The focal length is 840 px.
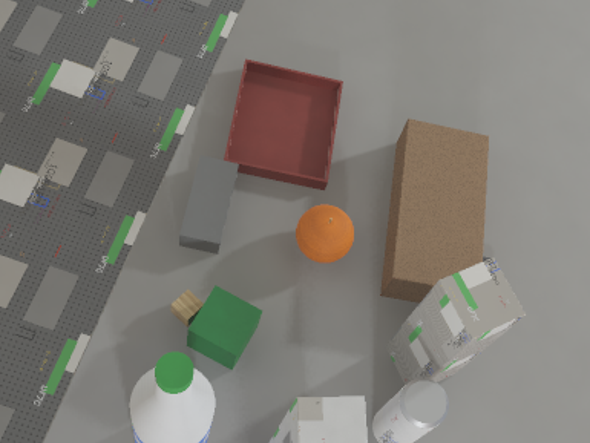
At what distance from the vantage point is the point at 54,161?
6.107 feet

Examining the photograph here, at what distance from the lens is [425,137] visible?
1074 mm

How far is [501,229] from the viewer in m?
1.105

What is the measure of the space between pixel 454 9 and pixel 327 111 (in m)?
0.281

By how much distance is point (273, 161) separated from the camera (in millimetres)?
1095

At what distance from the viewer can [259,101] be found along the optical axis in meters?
1.131

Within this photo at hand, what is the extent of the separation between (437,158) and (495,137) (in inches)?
5.91

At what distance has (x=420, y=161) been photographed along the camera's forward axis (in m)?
1.057

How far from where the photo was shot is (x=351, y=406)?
679 millimetres

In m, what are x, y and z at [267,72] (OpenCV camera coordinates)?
(-0.036, -0.200, 1.146)

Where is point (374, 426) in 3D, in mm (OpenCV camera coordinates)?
(92, 237, 950)

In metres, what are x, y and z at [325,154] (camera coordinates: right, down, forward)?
(0.041, -0.089, 1.111)

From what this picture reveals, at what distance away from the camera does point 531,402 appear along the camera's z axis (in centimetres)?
100.6

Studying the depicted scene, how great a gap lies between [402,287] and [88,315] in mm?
914

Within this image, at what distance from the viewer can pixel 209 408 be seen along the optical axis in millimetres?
751
